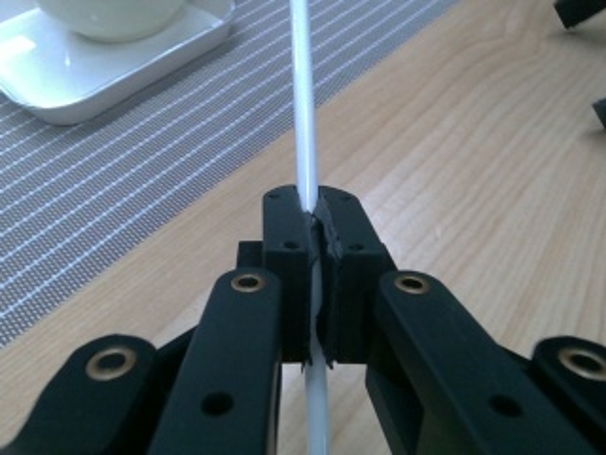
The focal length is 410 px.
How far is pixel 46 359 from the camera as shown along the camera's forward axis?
0.151 m

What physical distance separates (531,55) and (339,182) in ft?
0.543

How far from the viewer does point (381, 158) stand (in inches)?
8.38

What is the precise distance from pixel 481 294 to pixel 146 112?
0.194 m

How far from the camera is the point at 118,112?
228 millimetres

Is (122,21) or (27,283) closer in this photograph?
(27,283)

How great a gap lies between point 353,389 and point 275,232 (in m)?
0.085

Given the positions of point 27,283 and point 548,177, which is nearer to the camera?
point 27,283

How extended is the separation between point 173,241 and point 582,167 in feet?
0.667

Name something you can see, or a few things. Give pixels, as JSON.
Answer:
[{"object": "white rod", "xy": [305, 114]}]

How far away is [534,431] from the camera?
49mm

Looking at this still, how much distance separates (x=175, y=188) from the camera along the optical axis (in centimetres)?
19.8

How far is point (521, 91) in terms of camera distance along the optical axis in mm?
245

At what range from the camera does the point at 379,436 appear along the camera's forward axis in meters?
0.141

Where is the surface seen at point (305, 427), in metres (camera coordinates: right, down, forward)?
(0.001, 0.069, 0.142)

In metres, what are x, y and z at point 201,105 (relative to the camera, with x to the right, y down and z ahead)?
(-0.058, -0.070, 0.233)

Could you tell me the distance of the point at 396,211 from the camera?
194 millimetres
